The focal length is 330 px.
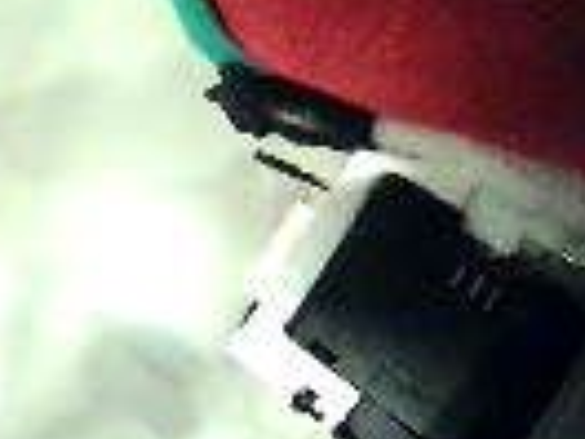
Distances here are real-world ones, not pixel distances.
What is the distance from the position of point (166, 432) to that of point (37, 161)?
0.603 feet

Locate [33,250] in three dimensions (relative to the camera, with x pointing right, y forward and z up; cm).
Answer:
(-15.0, 15.8, -1.2)

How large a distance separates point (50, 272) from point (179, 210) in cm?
8.5

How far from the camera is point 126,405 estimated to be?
14.5cm

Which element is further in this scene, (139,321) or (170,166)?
(170,166)

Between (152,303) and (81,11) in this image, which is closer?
(152,303)

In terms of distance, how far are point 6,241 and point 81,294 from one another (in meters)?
0.067

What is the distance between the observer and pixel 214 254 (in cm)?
17.0

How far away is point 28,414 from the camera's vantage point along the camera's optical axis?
13.3 centimetres

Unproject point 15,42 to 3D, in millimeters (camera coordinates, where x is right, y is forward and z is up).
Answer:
(-192, 190, 154)

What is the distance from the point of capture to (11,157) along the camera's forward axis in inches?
6.65

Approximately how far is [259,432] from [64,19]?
0.306 metres

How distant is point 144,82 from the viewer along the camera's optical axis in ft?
0.620

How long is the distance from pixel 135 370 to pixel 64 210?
10.3 cm

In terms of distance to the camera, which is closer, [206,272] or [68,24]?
[206,272]

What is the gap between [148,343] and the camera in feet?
0.508

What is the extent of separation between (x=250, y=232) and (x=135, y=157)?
0.079 m

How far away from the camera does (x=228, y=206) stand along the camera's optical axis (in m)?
0.177

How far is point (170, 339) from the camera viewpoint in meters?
0.157

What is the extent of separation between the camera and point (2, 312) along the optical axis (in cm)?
14.5

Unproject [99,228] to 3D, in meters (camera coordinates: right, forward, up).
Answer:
(-0.104, 0.166, -0.001)
